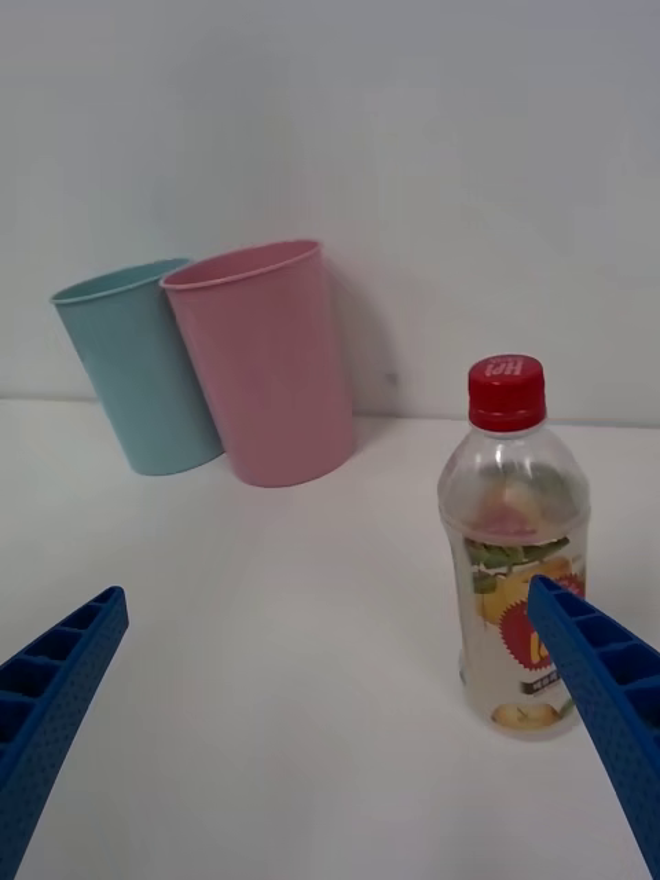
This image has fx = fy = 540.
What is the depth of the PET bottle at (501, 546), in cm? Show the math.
Real size ≈ 5.9 cm
Opposite edges: (450, 546), (586, 546)
Size in pixels = 586 − 450 = 136 px
Distance from the camera = focal length × real size / size in pixels = 540 × 5.9 / 136 = 23.4 cm
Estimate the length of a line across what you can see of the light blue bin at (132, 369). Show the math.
Real size ≈ 26.4 cm
Opposite edges: (117, 271), (160, 474)
Size in pixels = √((160 − 117)² + (474 − 271)²) = 208 px
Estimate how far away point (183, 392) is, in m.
0.602
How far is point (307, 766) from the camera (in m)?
0.304
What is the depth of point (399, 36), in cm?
45.6
